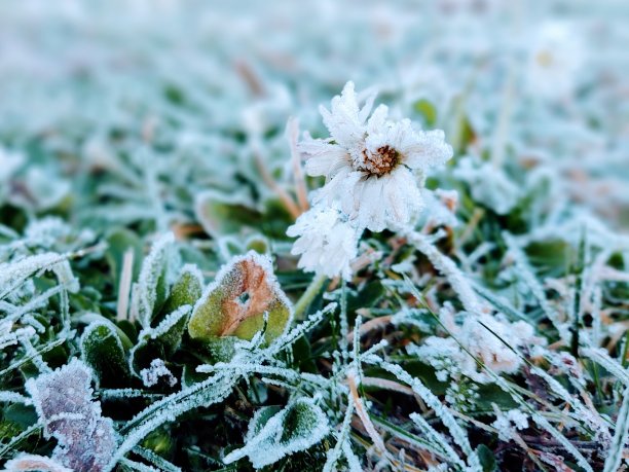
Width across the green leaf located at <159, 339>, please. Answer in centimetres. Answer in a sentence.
To fit around the green leaf located at <159, 339>, the fingers should spread 0.6 cm.
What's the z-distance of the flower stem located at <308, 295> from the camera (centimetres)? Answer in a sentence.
The camera's distance to the flower stem located at <308, 295> comes out to 16.1 cm.
